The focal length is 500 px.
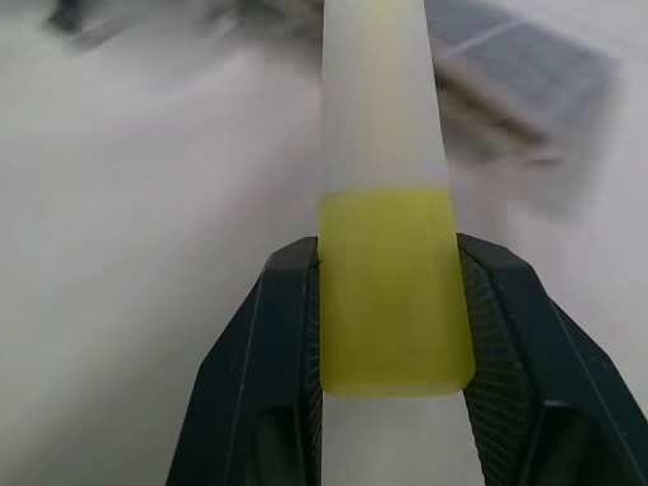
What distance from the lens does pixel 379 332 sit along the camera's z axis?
81mm

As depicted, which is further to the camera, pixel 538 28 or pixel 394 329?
pixel 538 28

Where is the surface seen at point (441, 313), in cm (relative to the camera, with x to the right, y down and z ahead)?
(1.9, 1.1, 8.1)

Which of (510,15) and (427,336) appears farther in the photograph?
(510,15)

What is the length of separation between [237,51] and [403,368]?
0.213 meters

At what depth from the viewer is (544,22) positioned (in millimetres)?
295

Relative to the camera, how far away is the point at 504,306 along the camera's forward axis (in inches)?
2.68

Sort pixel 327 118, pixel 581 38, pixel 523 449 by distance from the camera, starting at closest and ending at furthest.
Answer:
1. pixel 523 449
2. pixel 327 118
3. pixel 581 38

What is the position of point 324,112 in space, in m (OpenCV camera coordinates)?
(0.000, -0.029, 0.107)

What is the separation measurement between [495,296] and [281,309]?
3.0 cm

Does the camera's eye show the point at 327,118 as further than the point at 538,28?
No

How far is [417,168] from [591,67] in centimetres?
22.9

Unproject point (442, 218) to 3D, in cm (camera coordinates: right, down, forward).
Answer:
(2.1, -0.4, 8.9)

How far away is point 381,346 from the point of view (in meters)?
0.080

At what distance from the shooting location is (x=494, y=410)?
70 mm

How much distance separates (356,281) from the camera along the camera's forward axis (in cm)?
8.5

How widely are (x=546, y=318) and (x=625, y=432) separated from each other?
0.016 metres

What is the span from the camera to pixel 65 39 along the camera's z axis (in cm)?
25.9

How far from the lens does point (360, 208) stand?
0.091m

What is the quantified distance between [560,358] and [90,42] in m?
0.275

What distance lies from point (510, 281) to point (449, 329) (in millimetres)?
13

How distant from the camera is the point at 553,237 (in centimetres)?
18.2

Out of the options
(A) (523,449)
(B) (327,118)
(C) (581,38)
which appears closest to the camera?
(A) (523,449)
